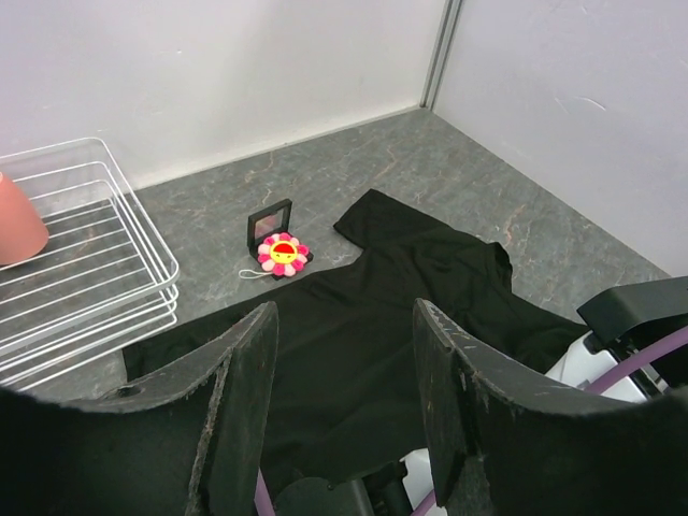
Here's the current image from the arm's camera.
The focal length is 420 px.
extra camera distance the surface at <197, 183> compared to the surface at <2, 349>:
32.6 cm
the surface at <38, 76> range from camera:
53.8 cm
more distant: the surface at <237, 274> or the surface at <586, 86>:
the surface at <586, 86>
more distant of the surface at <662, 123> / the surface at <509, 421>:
the surface at <662, 123>
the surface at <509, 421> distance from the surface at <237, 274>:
57.1 cm
